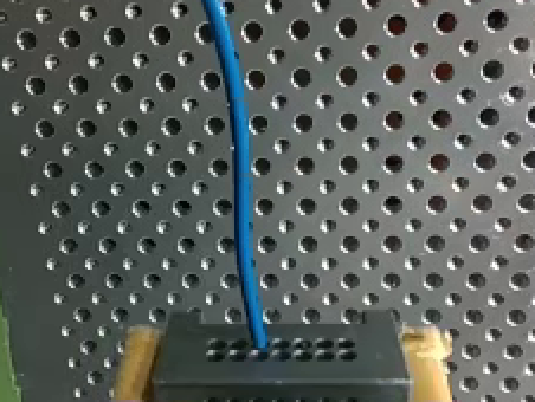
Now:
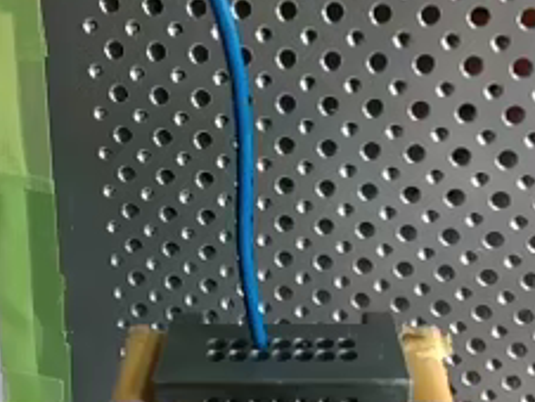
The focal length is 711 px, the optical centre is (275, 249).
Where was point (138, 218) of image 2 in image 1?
[77, 253]
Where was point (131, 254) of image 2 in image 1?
[74, 290]
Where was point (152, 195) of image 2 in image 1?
[89, 228]
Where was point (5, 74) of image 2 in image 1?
out of view
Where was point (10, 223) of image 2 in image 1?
out of view
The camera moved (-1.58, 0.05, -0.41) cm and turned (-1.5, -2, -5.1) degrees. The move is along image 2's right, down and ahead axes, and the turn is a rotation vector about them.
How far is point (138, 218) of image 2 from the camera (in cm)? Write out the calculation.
Match in image 1: (77, 253)
Lens distortion: small
With the camera's turn undone = (77, 253) rotated by (1.5, 2, 5.1) degrees = (105, 218)
Disparity in x = 105 - 138 = -33 px
Pixels from centre = 105 - 275 = -170 px
Depth = (focal length × move right - pixels from centre × move ahead) / disparity = (711 × (-1.58) - (-170) × (-0.41)) / (-33) = (-1123.38 - 69.7) / (-33) = -1193.08 / (-33) = 36.2 cm
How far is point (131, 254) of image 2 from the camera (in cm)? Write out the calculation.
Match in image 1: (74, 290)
Lens distortion: small
With the camera's turn undone = (74, 290) rotated by (1.5, 2, 5.1) degrees = (99, 254)
Disparity in x = 99 - 131 = -32 px
Pixels from centre = 99 - 275 = -176 px
Depth = (focal length × move right - pixels from centre × move ahead) / disparity = (711 × (-1.58) - (-176) × (-0.41)) / (-32) = (-1123.38 - 72.16) / (-32) = -1195.54 / (-32) = 37.4 cm
